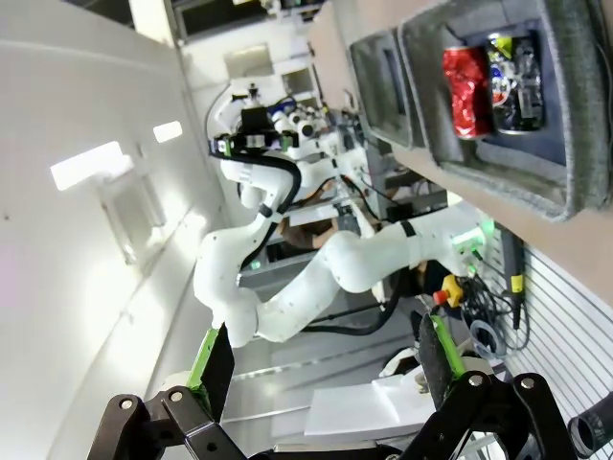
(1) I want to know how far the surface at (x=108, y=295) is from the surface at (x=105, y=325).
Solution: That's roughly 0.7 feet.
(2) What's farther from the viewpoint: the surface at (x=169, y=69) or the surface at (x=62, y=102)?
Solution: The surface at (x=169, y=69) is the more distant one.
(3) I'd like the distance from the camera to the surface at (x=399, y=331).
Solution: The surface at (x=399, y=331) sits about 13.7 feet away.
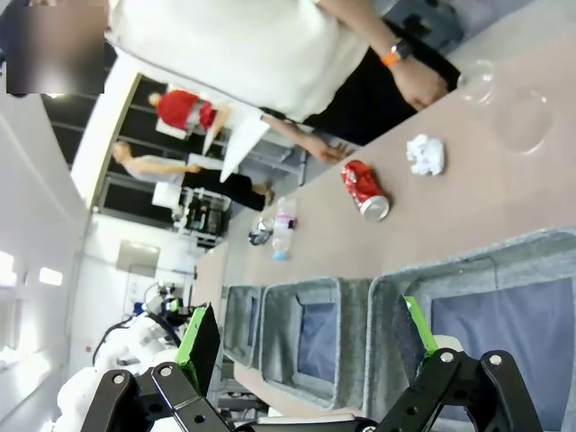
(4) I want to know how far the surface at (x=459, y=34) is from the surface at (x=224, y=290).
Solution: That's roughly 6.6 feet.
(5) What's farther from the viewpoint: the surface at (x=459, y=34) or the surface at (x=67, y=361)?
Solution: The surface at (x=67, y=361) is the more distant one.
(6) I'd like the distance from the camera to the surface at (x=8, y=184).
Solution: The surface at (x=8, y=184) sits about 6.4 feet away.
